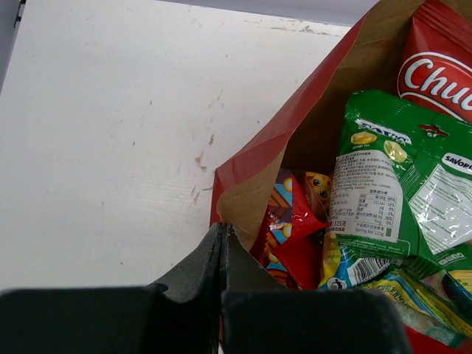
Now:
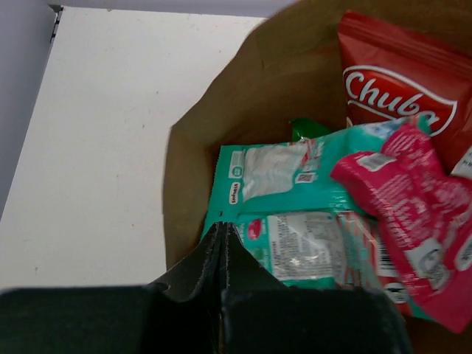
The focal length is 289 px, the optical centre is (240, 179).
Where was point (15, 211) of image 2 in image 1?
out of view
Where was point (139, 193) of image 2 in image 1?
[129, 225]
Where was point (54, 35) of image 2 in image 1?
[19, 19]
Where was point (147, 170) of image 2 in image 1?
[138, 198]
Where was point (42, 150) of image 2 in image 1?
[7, 167]
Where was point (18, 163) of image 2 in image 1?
out of view
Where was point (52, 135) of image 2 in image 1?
[20, 148]
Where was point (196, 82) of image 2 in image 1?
[198, 91]
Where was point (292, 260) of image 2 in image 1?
out of view
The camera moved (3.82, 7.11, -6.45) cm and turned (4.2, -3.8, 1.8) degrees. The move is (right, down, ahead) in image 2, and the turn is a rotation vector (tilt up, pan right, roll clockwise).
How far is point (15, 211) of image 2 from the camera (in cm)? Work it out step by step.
Match in image 1: out of view, so can't triangulate
Depth ≈ 45.5 cm
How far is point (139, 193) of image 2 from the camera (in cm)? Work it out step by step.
Match in image 1: (129, 225)
Lens distortion: small
Without the rotation = (129, 225) rotated by (-4.2, 3.8, -1.8) degrees = (151, 249)
Parallax in y = 249 − 193 = 56 px
Pixels from centre = 249 − 179 = 70 px
Depth = (focal length × move down − pixels from centre × move ahead) / parallax = (289 × 7.11 − 70 × (-6.45)) / 56 = (2054.79 − (-451.5)) / 56 = 2506.29 / 56 = 44.8 cm
